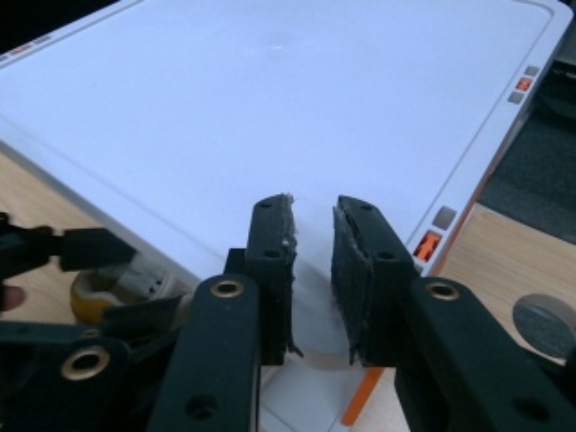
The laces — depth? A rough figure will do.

Not visible

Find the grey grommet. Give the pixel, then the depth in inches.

(549, 324), 11 inches

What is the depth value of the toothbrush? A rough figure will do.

Can't see any toothbrush

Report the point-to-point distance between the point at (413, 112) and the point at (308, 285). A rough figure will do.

Approximately 4 inches

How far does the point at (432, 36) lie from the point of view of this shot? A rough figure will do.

Approximately 8 inches

